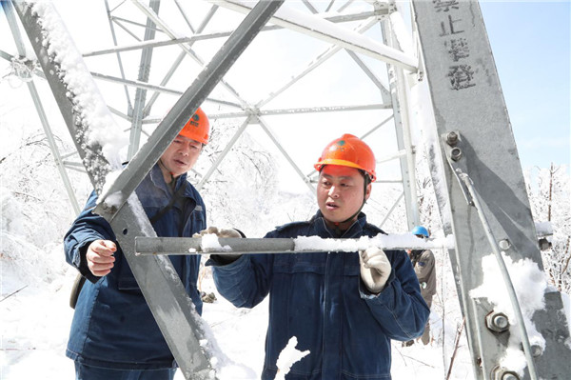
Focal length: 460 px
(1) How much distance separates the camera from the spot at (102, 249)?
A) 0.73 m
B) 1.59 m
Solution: B) 1.59 m
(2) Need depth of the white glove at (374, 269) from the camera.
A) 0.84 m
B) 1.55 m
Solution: B) 1.55 m
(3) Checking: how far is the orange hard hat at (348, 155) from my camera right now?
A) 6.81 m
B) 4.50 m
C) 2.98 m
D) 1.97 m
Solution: D) 1.97 m
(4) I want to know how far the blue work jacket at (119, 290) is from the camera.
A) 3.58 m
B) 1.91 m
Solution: B) 1.91 m
